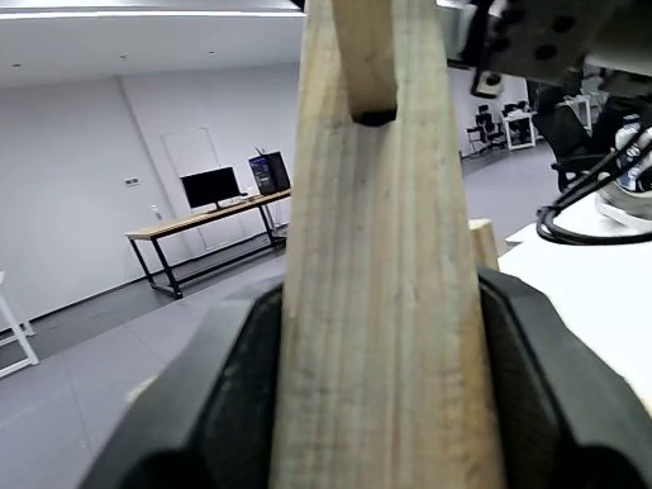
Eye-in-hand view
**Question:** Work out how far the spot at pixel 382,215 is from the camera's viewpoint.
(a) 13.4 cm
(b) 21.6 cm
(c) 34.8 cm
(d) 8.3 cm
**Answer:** (d) 8.3 cm

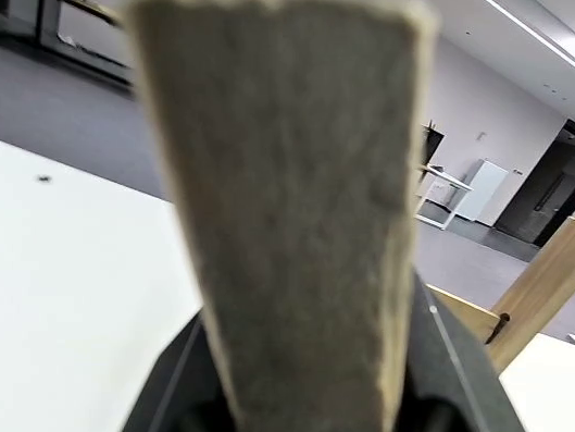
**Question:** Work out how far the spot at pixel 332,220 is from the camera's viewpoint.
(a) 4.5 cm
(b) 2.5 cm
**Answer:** (a) 4.5 cm

